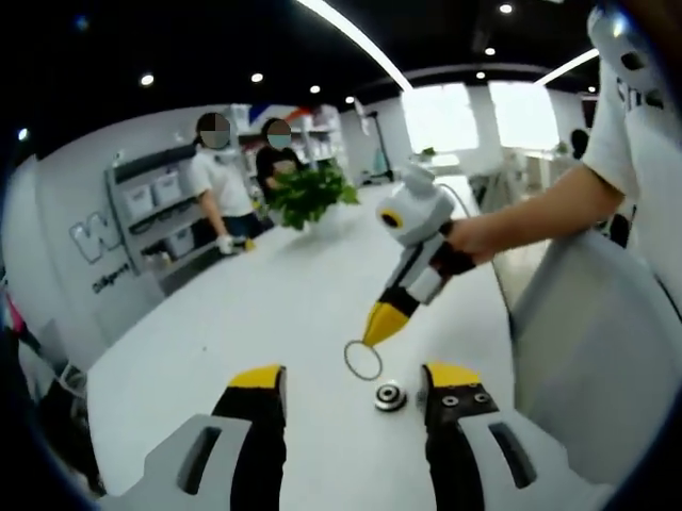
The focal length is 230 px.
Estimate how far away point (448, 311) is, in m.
0.371
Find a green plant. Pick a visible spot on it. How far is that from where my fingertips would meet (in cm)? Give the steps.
Where the fingertips would meet: at (354, 367), depth: about 11.6 cm
Green plant: at (309, 192), depth: about 79.1 cm
Forward = object depth - fingertip depth = 79.1 - 11.6 = 67.5 cm
Right of the fingertips: about -14.4 cm
Down from the fingertips: about -31.2 cm
Distance = sqrt(forward^2 + right^2 + down^2) = sqrt(67.5^2 + (-14.4)^2 + (-31.2)^2) = 75.7 cm
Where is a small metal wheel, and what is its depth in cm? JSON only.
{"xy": [389, 396], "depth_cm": 24.0}
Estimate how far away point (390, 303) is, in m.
0.213
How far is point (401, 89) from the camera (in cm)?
392.2
